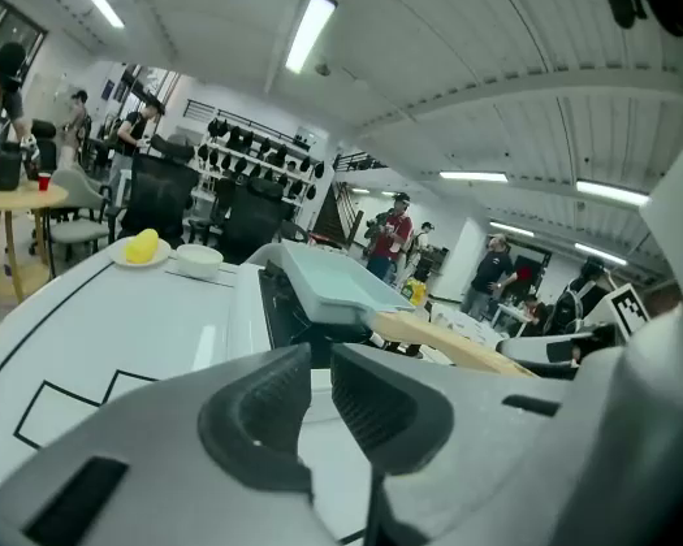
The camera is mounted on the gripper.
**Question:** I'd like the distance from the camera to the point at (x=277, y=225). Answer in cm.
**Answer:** About 158.0 centimetres.

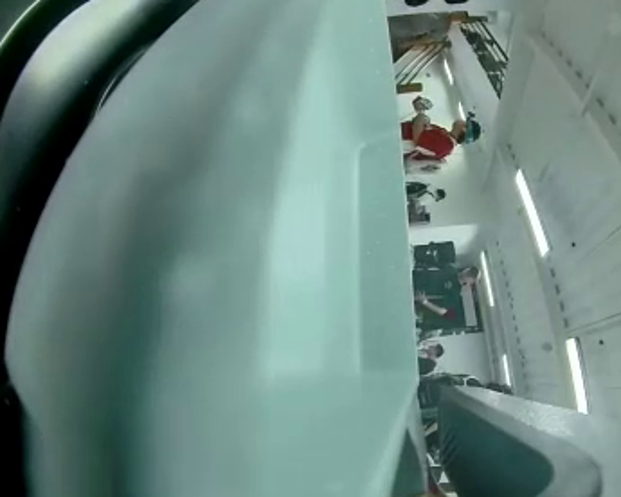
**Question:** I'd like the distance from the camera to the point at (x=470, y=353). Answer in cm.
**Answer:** About 374.4 centimetres.

